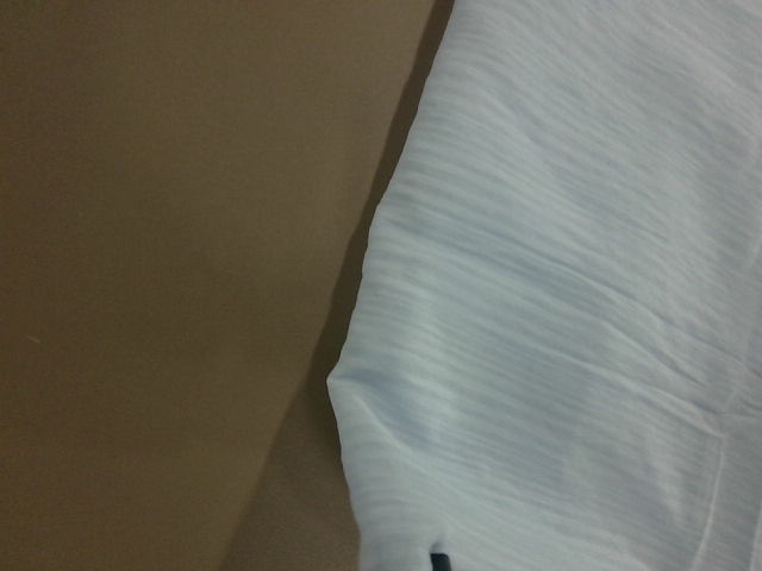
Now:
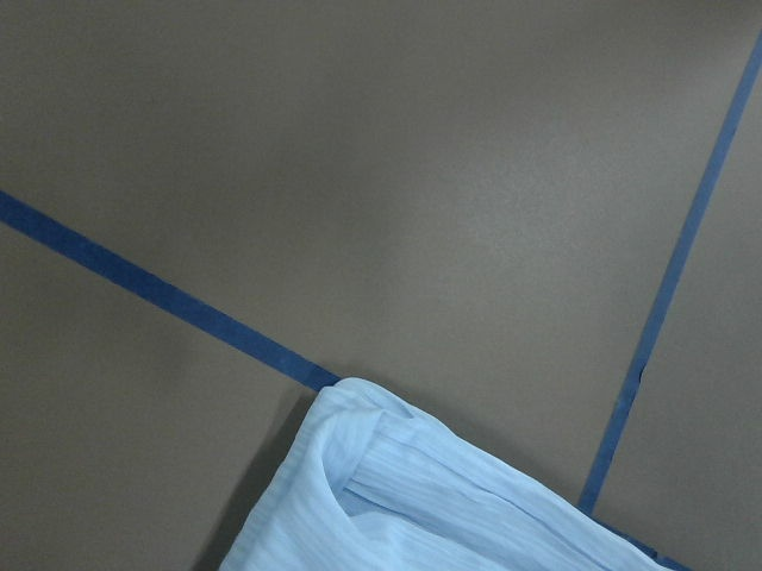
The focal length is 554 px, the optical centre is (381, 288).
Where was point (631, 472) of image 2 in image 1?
out of view
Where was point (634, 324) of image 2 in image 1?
out of view
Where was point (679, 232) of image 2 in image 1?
out of view
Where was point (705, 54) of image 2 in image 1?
out of view
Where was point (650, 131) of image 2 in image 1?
out of view
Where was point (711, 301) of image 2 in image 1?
out of view
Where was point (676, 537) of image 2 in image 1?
out of view
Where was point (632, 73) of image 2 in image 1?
out of view
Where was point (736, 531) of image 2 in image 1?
out of view
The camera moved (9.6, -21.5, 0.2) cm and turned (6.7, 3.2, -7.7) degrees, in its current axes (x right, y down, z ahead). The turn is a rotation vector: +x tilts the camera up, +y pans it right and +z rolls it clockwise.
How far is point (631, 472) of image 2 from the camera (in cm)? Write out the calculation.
Same point in image 1: out of view, so can't triangulate
Depth ≈ 27.5 cm
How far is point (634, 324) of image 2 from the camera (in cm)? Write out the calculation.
Same point in image 1: out of view, so can't triangulate
Depth ≈ 28.6 cm
